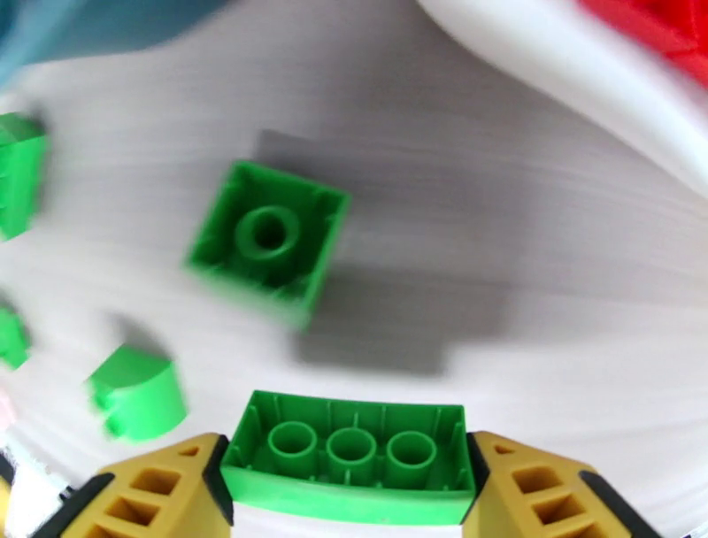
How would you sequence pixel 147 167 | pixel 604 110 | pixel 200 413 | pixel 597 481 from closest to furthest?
1. pixel 597 481
2. pixel 604 110
3. pixel 147 167
4. pixel 200 413

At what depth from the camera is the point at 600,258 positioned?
9.6cm

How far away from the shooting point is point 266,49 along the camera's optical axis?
88 millimetres

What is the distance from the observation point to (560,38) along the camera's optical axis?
70 millimetres

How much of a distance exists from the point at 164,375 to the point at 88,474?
0.246 metres

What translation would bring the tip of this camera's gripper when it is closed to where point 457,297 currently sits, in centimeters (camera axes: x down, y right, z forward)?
(-4.1, 2.9, 1.9)

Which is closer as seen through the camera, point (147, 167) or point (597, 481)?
point (597, 481)

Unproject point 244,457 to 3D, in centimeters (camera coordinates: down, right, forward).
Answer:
(4.6, -2.6, 8.1)

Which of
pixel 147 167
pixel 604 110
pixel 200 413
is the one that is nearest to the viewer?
pixel 604 110

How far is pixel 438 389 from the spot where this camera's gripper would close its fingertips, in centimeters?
4.4

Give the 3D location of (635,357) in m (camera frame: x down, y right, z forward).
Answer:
(0.032, 0.109, 0.106)

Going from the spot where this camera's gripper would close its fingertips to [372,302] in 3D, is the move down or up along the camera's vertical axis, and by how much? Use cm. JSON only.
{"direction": "up", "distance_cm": 4.0}

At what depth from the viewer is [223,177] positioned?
0.105 meters

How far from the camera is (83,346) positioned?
15.0cm

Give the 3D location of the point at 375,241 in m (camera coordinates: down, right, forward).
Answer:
(-0.009, 0.007, 0.106)

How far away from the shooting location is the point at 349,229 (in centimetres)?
10.6

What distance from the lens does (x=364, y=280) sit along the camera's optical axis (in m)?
0.111

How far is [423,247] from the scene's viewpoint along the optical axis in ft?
0.341

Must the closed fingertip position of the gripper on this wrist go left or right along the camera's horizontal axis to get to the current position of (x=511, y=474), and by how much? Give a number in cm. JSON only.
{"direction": "right", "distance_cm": 3.3}

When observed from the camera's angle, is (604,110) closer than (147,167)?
Yes

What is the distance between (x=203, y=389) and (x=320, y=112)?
0.384ft

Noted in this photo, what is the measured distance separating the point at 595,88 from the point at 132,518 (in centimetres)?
14.8

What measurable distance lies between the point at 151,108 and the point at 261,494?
0.381 ft

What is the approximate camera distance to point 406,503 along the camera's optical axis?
0.220 feet

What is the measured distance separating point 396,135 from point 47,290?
0.594ft

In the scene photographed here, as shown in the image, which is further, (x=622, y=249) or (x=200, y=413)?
(x=200, y=413)

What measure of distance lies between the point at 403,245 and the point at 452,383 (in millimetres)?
53
